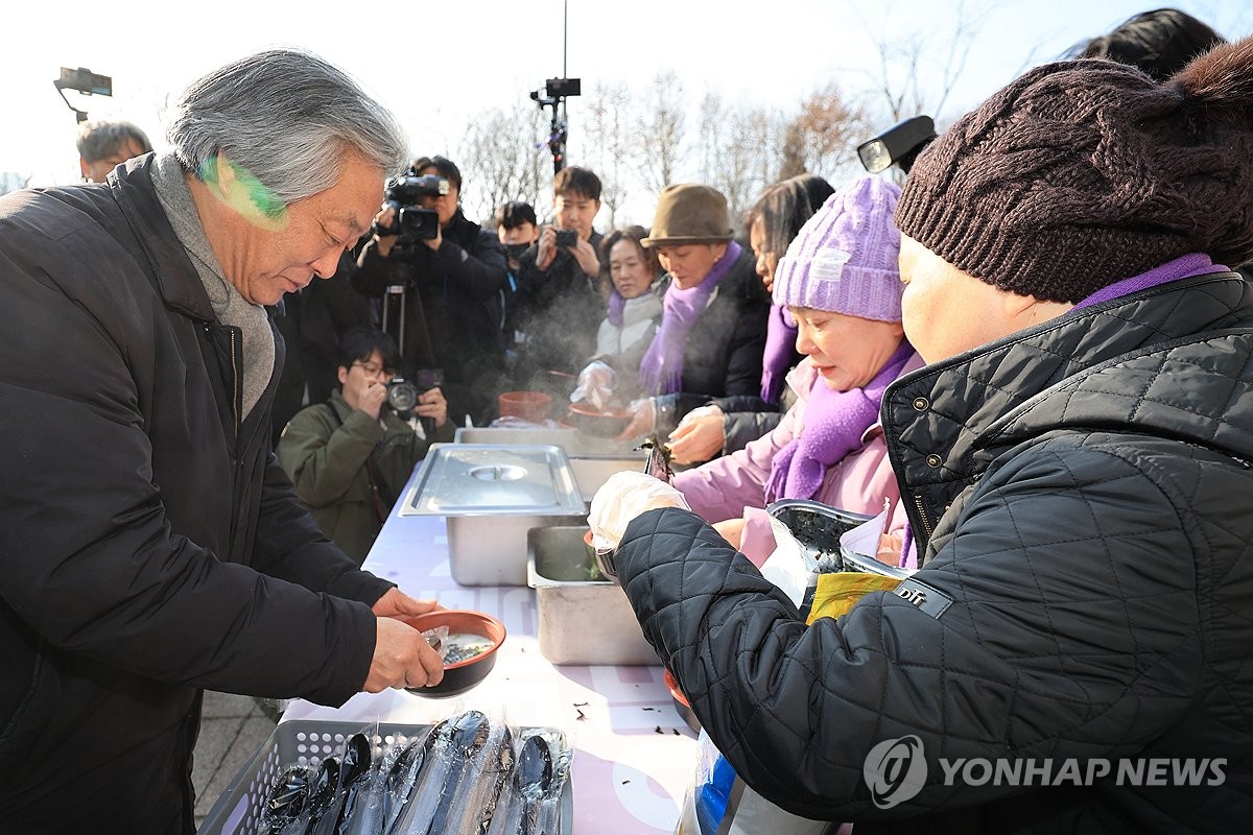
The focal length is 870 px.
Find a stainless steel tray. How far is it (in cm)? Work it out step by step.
Location: (581, 604)
Endpoints: (532, 529), (620, 665)
Apparent size = sqrt((620 - 532)^2 + (665 - 529)^2) = 162 px
Physical size: about 22.7 cm
Depth = focal length * physical size / apparent size = 870 * 22.7 / 162 = 121.9 cm
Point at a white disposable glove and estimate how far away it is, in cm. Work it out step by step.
Location: (627, 504)
Endpoints: (589, 526), (666, 483)
Apparent size = sqrt((666 - 589)^2 + (526 - 483)^2) = 88 px
Physical size: about 9.4 cm
Depth = focal length * physical size / apparent size = 870 * 9.4 / 88 = 92.9 cm
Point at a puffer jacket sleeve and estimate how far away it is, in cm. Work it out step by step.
Location: (959, 667)
Endpoints: (683, 683), (1195, 588)
Apparent size = sqrt((1195 - 683)^2 + (683 - 588)^2) = 521 px
Physical size: about 37.0 cm
Depth = focal length * physical size / apparent size = 870 * 37.0 / 521 = 61.8 cm
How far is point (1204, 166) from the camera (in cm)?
69.2
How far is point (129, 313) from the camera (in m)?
0.874
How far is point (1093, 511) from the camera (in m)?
0.609
